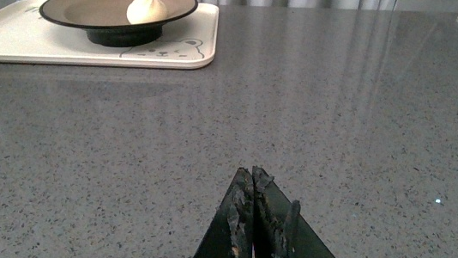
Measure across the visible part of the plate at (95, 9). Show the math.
Real size ≈ 18.9 cm
Opposite edges: (42, 15), (185, 15)
Size in pixels = 185 - 42 = 143 px
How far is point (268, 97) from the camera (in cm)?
37.9
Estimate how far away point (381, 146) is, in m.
0.306
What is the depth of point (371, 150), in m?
0.300
